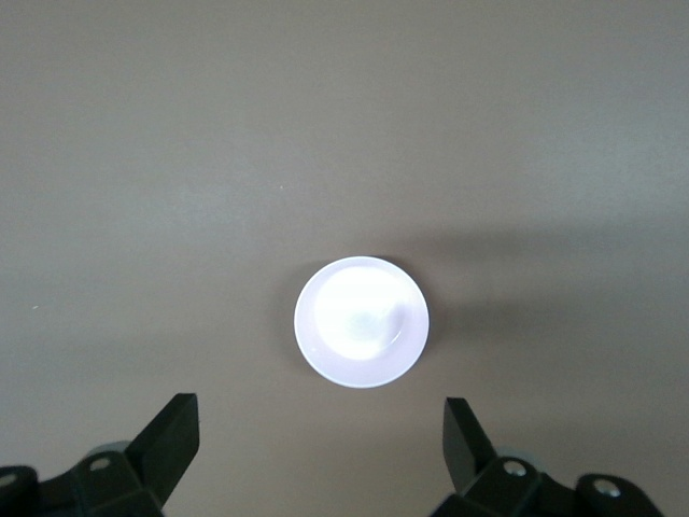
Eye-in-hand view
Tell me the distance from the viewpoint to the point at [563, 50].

It's roughly 38.3 cm from the lens.

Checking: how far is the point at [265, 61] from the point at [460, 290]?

It's about 28.8 cm.

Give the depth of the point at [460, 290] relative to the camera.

Its depth is about 40.9 cm.

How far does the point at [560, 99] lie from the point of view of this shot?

Approximately 38.7 cm.

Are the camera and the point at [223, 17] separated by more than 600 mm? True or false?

False

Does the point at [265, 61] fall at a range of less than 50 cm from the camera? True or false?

True

